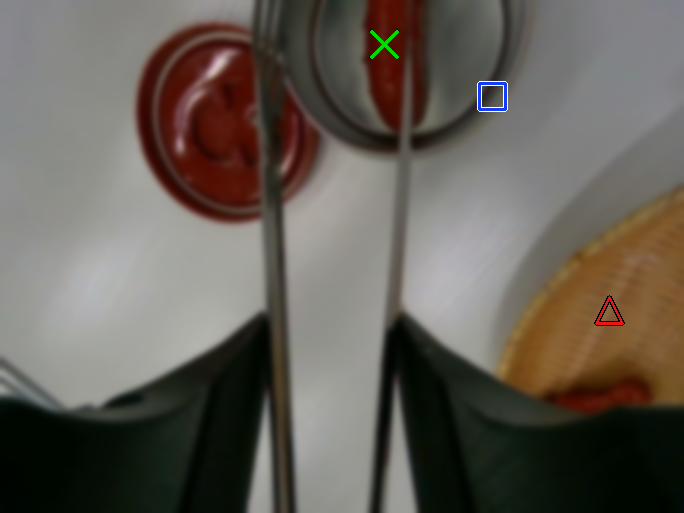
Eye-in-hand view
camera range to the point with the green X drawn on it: 0.201 meters
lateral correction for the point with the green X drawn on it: right
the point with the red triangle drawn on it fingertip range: 0.190 meters
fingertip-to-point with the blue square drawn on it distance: 0.155 meters
